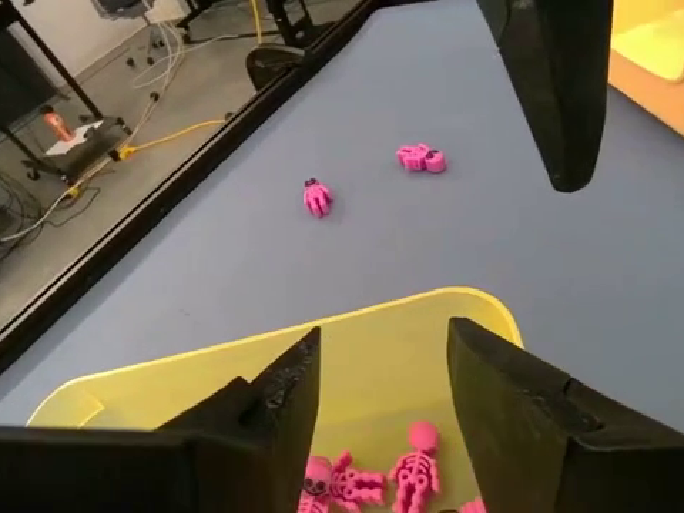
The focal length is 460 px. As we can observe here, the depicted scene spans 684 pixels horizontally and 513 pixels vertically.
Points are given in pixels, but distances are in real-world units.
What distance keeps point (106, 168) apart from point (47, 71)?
1115mm

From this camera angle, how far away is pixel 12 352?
321 millimetres

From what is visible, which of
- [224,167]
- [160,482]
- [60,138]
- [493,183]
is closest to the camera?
[160,482]

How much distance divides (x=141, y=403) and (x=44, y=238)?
108.91 inches

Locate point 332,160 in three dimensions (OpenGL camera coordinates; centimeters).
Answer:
(-0.7, 7.3, -35.0)

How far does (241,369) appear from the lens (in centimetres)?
17.5

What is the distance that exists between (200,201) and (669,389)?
13.03 inches

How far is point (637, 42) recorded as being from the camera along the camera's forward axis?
30.4cm

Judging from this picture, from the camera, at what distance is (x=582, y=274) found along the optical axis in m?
0.21

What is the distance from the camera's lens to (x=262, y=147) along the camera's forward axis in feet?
1.33

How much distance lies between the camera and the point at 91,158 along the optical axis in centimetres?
295.5

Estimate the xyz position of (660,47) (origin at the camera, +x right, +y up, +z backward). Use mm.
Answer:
(200, 131, -294)

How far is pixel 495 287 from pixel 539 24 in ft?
0.49

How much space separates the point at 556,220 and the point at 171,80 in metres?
3.80

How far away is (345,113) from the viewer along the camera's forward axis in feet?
1.29

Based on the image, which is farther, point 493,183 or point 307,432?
point 493,183

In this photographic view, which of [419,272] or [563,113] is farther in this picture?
[419,272]

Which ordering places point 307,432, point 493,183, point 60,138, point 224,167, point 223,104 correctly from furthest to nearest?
1. point 60,138
2. point 223,104
3. point 224,167
4. point 493,183
5. point 307,432

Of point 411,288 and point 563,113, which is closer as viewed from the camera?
point 563,113

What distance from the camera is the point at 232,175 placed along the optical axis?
39.0cm

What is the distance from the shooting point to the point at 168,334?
0.28 metres

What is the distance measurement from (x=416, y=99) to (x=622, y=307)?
9.15 inches

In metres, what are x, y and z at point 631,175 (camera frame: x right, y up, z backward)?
(0.149, 0.041, -0.240)
